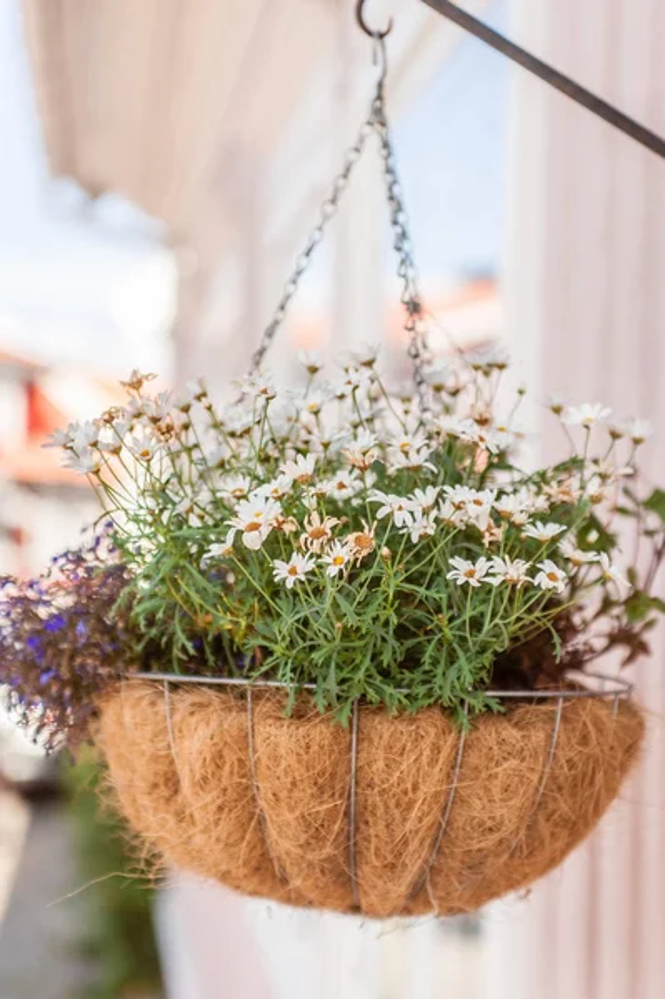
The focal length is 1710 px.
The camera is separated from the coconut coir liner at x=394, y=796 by 94 centimetres.
